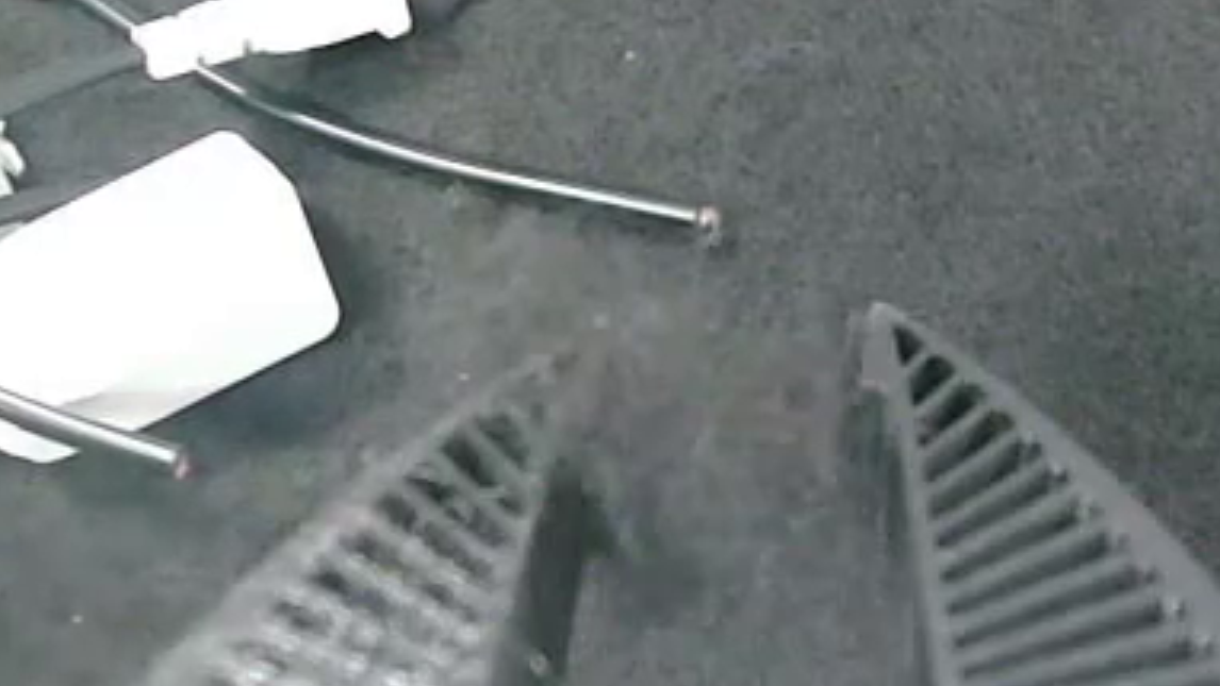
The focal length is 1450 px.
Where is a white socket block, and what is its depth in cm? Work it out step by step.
Position in the image: (170, 282)
Edges: (85, 198), (184, 402)
Size in pixels = √((184 − 85)² + (402 − 198)²) = 227 px
True size ≈ 3.3 cm
Depth = focal length × true size / size in pixels = 1450 × 3.3 / 227 = 21.1 cm
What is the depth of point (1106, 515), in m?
0.11
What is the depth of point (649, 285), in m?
0.21
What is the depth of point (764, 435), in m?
0.20
